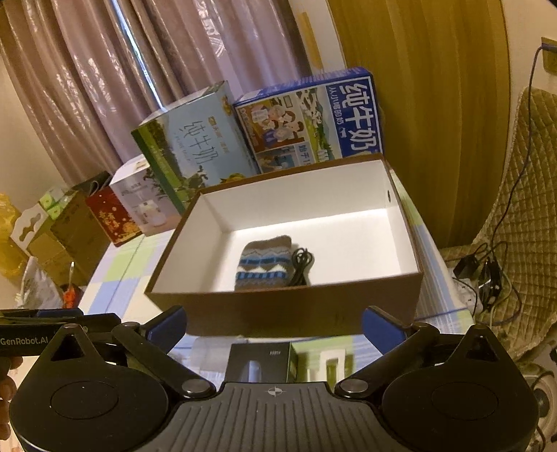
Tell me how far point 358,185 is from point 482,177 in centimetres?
56.3

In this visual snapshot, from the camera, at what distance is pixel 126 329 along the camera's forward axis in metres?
0.077

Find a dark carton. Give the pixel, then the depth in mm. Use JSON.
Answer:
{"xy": [261, 362], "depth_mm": 289}

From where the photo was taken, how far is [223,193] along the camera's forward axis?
1.638 ft

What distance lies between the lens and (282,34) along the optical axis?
1086 mm

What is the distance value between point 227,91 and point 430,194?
62.5cm

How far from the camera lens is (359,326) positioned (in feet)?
0.999

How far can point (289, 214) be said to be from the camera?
1.686ft

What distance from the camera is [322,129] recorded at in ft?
1.696

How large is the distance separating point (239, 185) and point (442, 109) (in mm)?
545

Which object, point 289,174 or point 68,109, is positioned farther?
point 68,109

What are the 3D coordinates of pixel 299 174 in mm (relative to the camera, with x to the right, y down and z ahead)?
(35, -87, 453)

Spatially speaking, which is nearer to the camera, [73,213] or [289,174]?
[289,174]

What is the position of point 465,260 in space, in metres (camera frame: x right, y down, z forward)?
(0.493, 0.081, 0.583)

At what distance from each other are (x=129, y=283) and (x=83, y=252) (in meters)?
0.857

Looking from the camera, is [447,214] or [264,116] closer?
[264,116]

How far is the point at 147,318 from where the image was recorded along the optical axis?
450 mm

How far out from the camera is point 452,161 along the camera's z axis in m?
0.645
